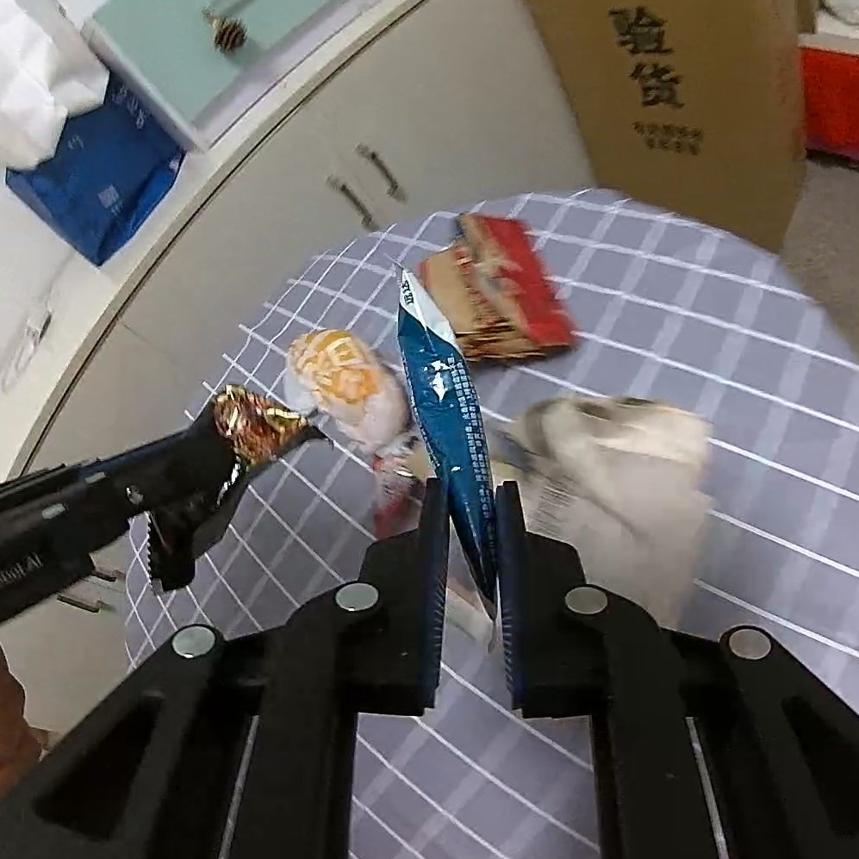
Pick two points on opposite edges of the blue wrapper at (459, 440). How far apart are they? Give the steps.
True span ≈ 1.4 cm
Edges: (429, 450), (485, 433)
Apparent span = √((485 - 429)² + (450 - 433)²) = 59 px
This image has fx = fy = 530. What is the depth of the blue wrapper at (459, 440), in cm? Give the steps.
Distance = focal length × true span / apparent span = 530 × 1.4 / 59 = 12.6 cm
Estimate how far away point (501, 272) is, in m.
0.316
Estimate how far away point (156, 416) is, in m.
0.646
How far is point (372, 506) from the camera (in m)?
0.315
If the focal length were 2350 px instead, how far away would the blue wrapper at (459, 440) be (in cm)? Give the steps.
Distance = focal length × true span / apparent span = 2350 × 1.4 / 59 = 55.8 cm
